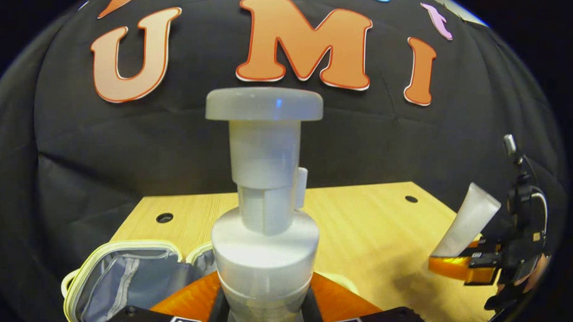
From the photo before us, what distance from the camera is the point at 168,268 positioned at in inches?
10.61

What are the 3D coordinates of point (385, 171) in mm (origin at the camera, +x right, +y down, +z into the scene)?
(395, 37, 727)

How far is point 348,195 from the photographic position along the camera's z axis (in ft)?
2.148

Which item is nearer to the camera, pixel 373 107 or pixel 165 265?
pixel 165 265

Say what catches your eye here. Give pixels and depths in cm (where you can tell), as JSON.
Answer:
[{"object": "white pump bottle", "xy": [265, 233], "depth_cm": 7.9}, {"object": "tube", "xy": [466, 221]}, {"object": "light wooden table", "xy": [361, 241], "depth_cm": 43.1}, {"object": "open pale-yellow suitcase", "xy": [117, 271], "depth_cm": 22.9}]

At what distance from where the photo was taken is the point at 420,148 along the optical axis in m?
0.719

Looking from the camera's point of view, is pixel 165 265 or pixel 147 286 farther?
pixel 165 265

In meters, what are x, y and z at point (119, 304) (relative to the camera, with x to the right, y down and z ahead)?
(-0.280, 0.266, 0.155)

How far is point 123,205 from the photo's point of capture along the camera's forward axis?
1.818ft

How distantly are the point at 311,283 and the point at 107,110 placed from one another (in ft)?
2.207

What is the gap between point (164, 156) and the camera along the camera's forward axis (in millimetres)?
525

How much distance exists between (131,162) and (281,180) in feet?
2.114

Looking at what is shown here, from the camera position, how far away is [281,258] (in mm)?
71

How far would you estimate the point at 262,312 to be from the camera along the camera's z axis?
0.256ft

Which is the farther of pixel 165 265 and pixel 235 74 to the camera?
pixel 235 74

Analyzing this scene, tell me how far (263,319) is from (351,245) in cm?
39.6

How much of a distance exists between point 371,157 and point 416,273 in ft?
1.529

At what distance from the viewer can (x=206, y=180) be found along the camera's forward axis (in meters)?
0.603
